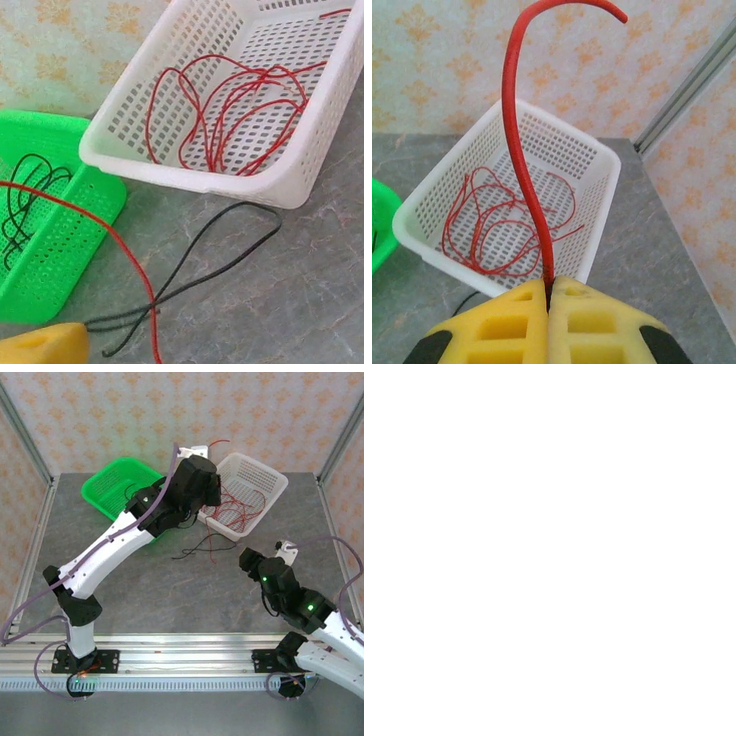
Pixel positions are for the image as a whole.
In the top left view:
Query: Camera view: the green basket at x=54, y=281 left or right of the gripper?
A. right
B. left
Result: B
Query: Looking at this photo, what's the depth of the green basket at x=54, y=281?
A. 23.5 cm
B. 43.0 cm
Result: B
